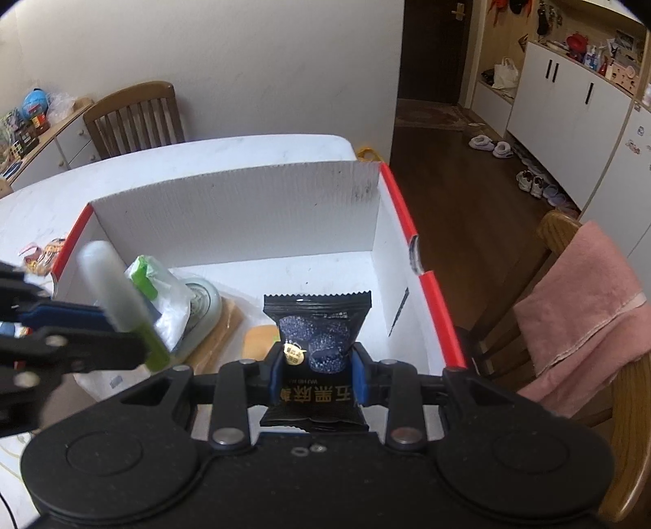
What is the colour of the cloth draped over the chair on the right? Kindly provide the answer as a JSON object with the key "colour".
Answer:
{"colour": "pink"}
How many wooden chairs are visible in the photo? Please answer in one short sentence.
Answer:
There are two wooden chairs visible.
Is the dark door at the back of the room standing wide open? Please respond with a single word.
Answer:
No
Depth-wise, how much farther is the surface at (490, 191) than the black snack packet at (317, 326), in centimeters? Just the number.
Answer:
146.8
